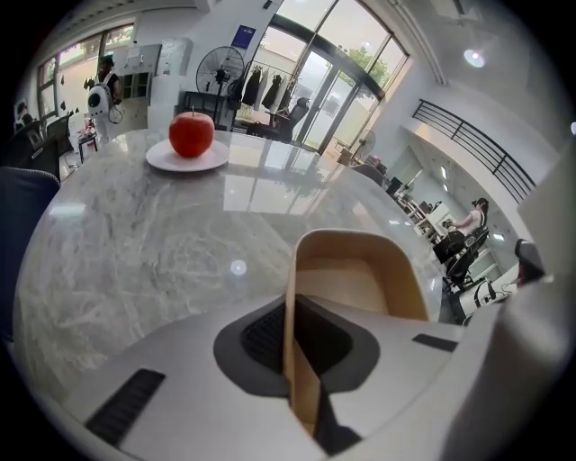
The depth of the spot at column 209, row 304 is 4 inches.
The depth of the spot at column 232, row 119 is 87 inches.
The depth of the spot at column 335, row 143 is 133 inches.
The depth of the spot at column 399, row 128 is 131 inches.
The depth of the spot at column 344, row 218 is 11 inches.
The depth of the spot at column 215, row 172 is 8 inches.
